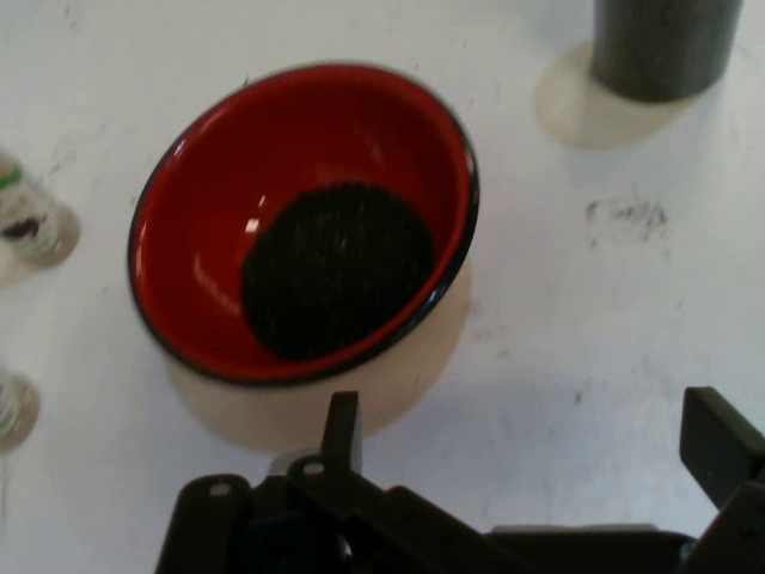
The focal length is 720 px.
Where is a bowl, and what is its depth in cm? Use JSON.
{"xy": [304, 227], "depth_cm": 36.2}
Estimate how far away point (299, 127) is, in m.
0.356
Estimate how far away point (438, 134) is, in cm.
30.8
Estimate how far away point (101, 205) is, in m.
0.423
